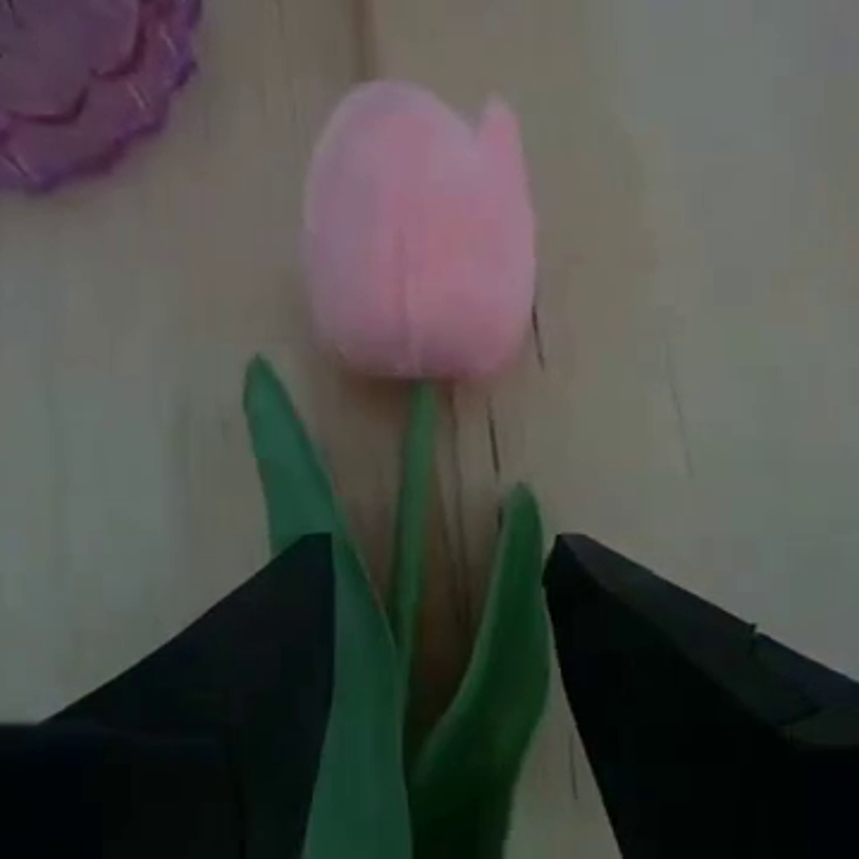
For this frame, decide whether the end effector is aligned with the pink tulip seen at x=421, y=215 to within 2 cm. (yes/no) no
Compute the lateral displacement of the pink-purple vase seen at x=5, y=91 from the center of the fingertips. Use centimeters. Roughly is fine. left by 7
Sideways and up-down adjustment to point the claw at the green leaf seen at x=468, y=767, in centimeters? Roughly is fine. right by 0 / down by 3
